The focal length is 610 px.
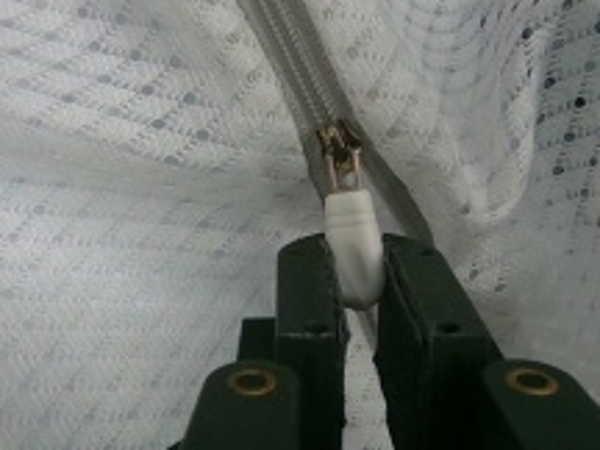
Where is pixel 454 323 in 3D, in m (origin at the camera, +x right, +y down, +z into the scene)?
(0.020, 0.013, 0.078)

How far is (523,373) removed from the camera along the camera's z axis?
7.0cm

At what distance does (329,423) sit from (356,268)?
33 mm

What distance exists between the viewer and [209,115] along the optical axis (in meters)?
0.14

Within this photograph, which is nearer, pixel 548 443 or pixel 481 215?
pixel 548 443

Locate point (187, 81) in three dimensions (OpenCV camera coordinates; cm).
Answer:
(-2.6, -3.3, 14.1)

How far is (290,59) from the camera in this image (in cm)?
12.1

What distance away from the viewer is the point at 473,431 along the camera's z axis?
0.246 ft

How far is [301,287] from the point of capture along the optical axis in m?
0.09

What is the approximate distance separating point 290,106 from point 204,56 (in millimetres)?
23

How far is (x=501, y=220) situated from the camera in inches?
6.17

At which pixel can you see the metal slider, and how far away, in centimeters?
(340, 154), 12.0 centimeters

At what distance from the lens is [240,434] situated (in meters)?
0.06

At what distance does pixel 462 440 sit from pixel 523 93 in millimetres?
101

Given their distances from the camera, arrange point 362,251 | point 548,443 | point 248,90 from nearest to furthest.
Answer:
point 548,443 → point 362,251 → point 248,90

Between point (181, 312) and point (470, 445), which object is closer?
point (470, 445)

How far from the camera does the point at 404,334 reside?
0.08m
